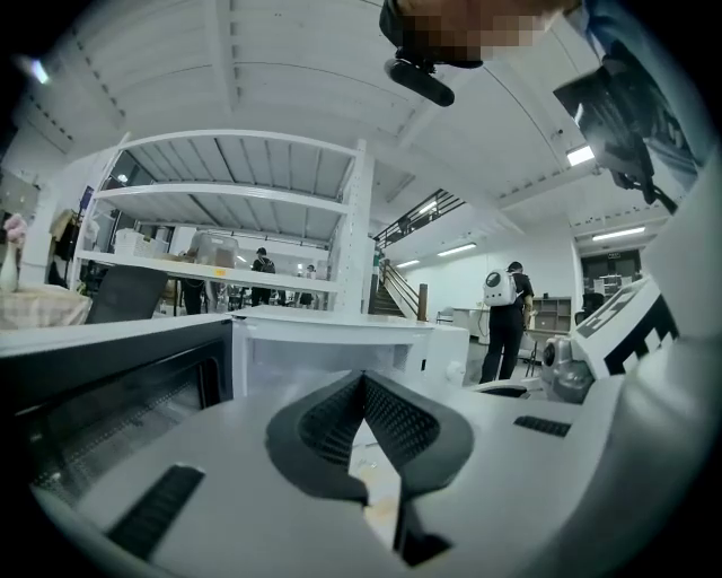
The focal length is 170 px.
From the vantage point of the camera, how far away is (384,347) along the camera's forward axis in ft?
1.28

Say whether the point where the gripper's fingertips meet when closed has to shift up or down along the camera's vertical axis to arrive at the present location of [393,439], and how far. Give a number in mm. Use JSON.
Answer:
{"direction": "down", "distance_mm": 24}

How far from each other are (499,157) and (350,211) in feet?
7.44

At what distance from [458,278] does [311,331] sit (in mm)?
4574

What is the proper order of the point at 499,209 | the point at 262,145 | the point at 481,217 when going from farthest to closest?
1. the point at 481,217
2. the point at 499,209
3. the point at 262,145

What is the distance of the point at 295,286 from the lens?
73.7 centimetres

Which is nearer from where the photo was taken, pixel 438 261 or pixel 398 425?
pixel 398 425

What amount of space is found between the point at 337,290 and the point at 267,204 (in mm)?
630

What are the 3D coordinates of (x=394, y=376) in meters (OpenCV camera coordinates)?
(0.069, 0.182, 0.330)

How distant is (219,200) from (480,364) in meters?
3.31

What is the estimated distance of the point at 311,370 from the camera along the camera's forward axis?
47.5cm

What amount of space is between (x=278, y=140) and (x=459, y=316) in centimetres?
435.5

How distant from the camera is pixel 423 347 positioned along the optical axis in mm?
299

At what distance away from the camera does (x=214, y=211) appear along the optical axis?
2.831 ft

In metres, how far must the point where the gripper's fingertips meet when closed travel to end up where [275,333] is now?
0.17

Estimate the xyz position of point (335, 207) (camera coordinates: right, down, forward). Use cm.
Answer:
(-13.3, -42.5, 81.9)

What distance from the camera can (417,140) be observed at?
1562 mm

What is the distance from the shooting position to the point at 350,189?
2.880 ft

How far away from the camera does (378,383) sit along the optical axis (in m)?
0.09

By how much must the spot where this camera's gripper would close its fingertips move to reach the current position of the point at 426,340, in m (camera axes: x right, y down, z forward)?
(0.115, 0.042, 0.190)

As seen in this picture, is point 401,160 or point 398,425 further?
point 401,160

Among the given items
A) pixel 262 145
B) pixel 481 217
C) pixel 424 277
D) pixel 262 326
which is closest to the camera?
pixel 262 326

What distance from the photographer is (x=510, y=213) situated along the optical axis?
234.5 cm

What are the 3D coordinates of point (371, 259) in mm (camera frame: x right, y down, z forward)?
(215, -642, 3528)

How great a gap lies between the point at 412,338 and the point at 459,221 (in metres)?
3.84

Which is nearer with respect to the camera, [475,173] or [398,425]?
[398,425]

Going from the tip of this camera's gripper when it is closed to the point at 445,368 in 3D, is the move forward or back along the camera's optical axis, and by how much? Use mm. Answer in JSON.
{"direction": "forward", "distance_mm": 176}
